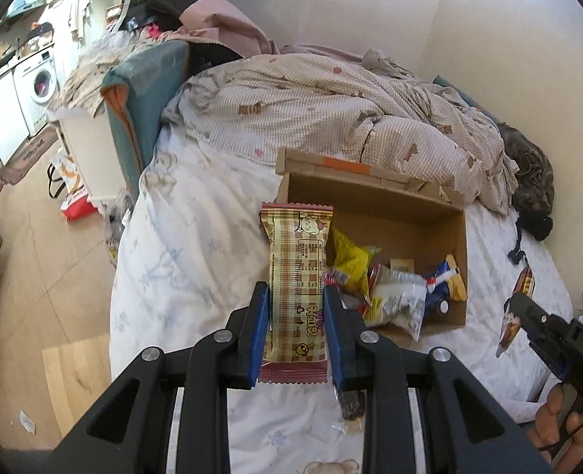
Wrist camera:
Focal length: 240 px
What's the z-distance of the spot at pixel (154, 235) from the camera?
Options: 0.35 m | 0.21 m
0.35 m
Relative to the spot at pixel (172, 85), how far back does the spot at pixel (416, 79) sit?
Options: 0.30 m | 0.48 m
0.48 m
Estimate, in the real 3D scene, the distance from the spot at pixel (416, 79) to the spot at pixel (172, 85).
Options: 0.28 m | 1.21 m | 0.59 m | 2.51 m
1.21 m
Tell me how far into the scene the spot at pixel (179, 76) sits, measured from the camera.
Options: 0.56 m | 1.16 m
0.56 m
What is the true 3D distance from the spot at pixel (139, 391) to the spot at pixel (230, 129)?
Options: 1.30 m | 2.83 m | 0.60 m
0.60 m
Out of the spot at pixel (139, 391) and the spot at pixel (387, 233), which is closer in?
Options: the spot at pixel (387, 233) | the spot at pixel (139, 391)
the spot at pixel (139, 391)
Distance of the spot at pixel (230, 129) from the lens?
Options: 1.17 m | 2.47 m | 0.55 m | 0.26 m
0.55 m
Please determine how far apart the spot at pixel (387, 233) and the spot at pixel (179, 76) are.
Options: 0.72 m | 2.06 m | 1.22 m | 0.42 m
0.72 m
